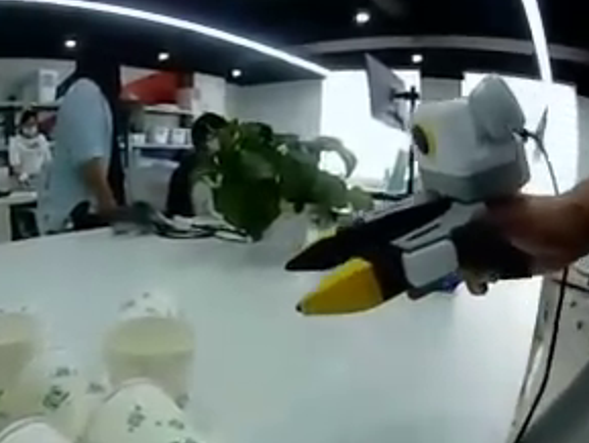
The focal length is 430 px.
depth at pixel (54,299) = 0.579 m
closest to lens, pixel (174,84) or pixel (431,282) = pixel (431,282)
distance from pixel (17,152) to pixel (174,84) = 3.151 m
